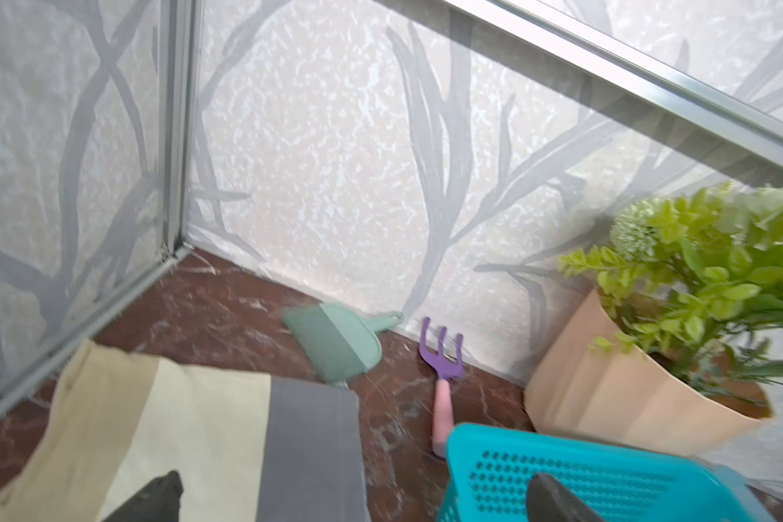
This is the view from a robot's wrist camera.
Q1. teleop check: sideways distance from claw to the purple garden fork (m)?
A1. 0.144 m right

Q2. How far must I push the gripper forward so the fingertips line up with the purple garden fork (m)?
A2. 0.351 m

